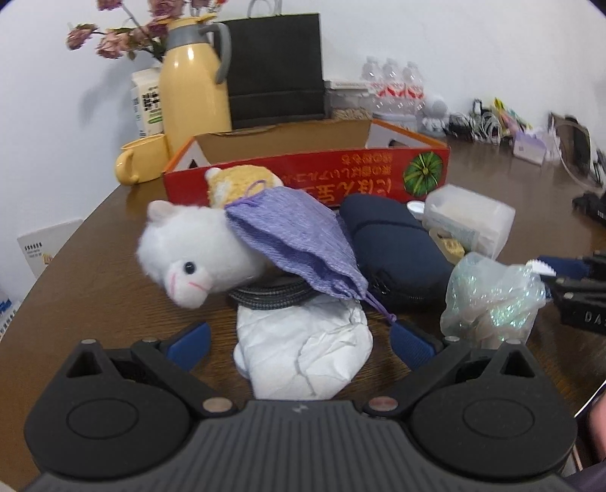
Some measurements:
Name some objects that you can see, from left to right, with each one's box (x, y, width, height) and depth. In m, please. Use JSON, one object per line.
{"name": "yellow mug", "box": [115, 134, 54, 51], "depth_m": 0.450}
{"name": "white plush toy", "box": [137, 201, 131, 107], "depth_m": 0.147}
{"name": "yellow thermal jug", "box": [159, 14, 73, 142], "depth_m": 0.425}
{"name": "red cardboard box", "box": [163, 120, 287, 86], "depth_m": 0.272}
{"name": "yellow plush toy", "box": [205, 165, 79, 43], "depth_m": 0.206}
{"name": "black paper bag", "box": [224, 14, 101, 115], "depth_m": 0.558}
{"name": "black coiled cable", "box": [228, 276, 90, 34], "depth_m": 0.175}
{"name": "white crumpled plastic package", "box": [234, 294, 139, 106], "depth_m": 0.136}
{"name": "clear plastic box", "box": [423, 185, 92, 74], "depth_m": 0.210}
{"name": "iridescent plastic bag", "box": [440, 252, 106, 97], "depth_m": 0.120}

